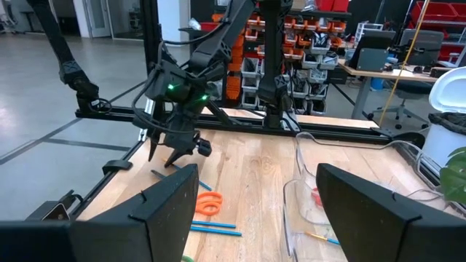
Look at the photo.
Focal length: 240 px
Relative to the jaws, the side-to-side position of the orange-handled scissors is 62 mm to the left.
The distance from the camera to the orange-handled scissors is 455 mm.
